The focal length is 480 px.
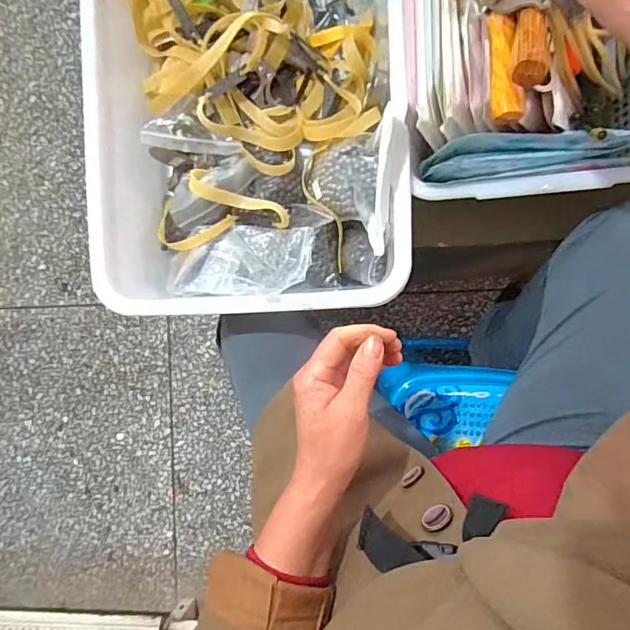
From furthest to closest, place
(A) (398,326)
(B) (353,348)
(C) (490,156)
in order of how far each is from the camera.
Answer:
(A) (398,326) → (C) (490,156) → (B) (353,348)

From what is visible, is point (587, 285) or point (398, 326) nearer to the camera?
point (587, 285)

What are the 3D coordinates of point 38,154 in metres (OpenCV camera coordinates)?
(-0.673, -0.389, 1.201)

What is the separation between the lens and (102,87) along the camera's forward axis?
0.57 metres

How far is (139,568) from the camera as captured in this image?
111.6 centimetres

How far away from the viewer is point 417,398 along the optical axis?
1.963 ft

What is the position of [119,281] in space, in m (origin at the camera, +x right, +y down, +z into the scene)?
(-0.226, -0.038, 0.562)

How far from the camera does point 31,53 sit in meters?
1.23

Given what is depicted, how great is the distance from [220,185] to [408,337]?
1.937ft

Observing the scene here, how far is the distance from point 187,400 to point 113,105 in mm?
691

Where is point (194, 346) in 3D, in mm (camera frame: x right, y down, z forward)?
(-278, 74, 1114)

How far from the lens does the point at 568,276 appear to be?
1.678 feet

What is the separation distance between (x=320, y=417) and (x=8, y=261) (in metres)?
1.14

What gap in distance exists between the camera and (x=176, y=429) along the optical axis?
1.11 meters

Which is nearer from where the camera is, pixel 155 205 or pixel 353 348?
pixel 353 348

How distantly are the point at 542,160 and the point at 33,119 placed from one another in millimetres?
1213

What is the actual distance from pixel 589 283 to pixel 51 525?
4.048 ft

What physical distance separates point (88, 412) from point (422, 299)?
0.82m

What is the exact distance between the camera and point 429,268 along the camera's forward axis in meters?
1.04

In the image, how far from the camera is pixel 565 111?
470mm

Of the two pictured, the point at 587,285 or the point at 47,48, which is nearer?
the point at 587,285

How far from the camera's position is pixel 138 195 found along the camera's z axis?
61.3cm

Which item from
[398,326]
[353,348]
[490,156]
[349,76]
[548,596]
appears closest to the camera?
[548,596]
